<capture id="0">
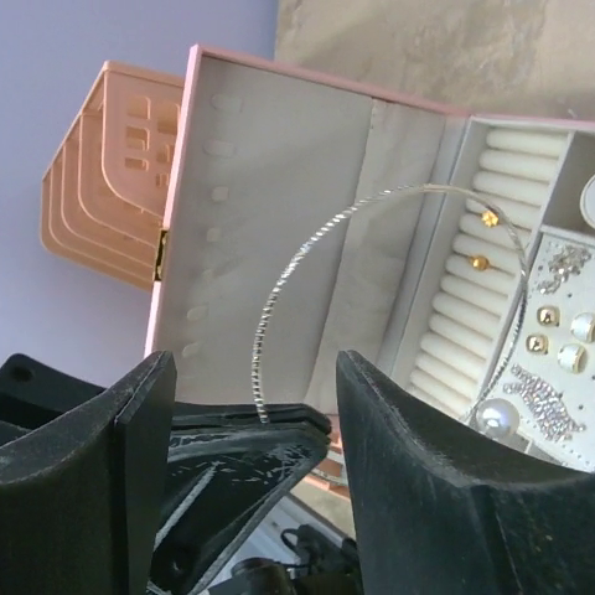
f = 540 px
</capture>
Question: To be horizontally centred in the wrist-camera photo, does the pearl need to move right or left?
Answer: left

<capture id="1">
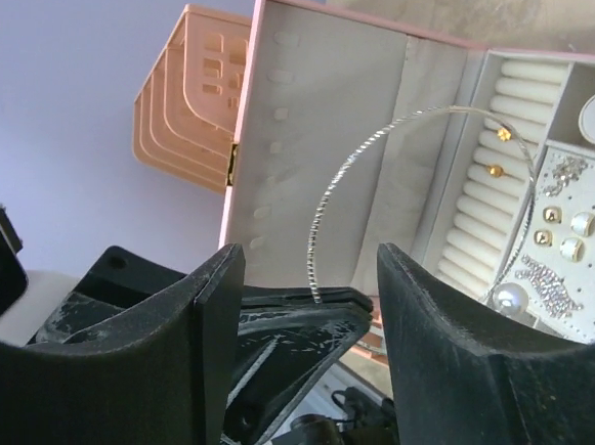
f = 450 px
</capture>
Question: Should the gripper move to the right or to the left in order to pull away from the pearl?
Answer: left

